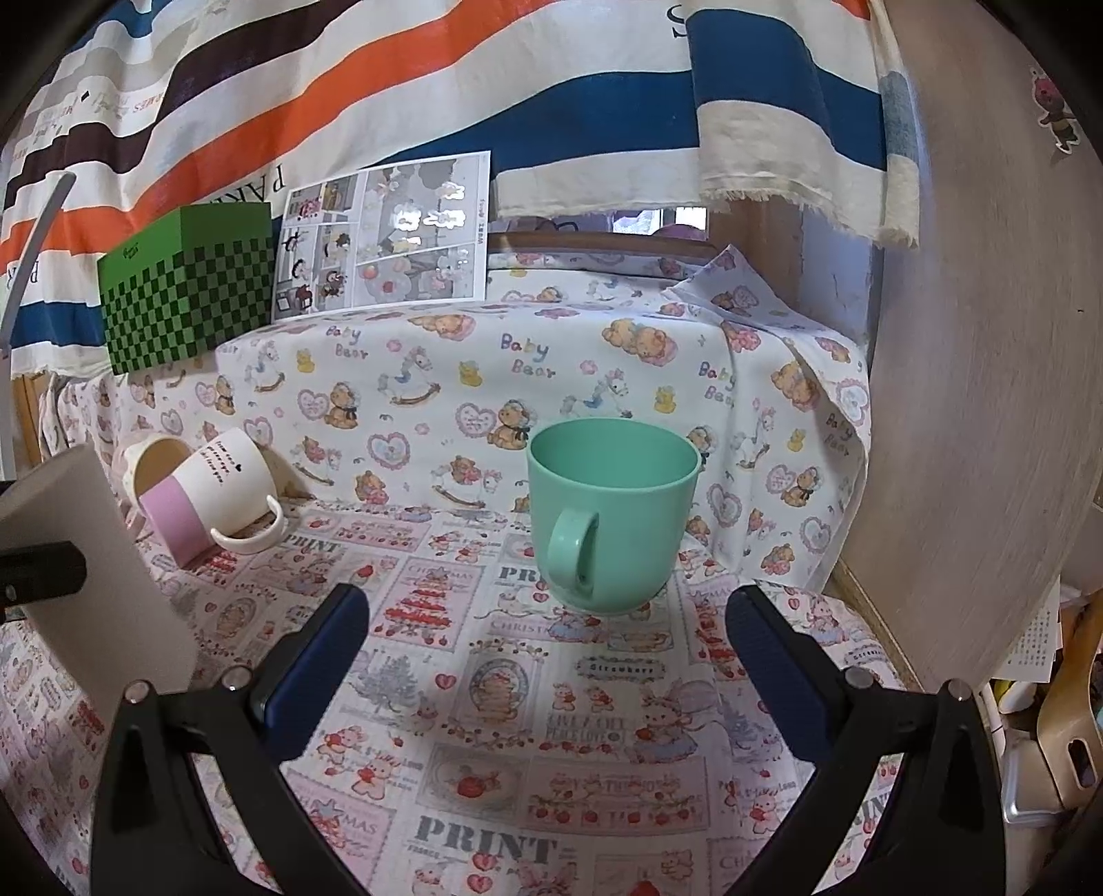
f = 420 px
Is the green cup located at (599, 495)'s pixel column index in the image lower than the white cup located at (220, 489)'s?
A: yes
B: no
B
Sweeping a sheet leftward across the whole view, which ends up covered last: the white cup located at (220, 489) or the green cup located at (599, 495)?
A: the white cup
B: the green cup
A
